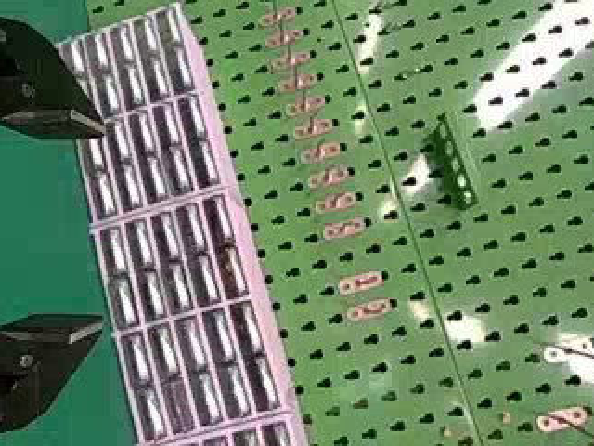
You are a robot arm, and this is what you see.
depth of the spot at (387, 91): 770 millimeters
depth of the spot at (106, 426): 500 millimeters
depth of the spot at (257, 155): 765 millimeters
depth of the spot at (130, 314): 572 millimeters
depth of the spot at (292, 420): 570 millimeters
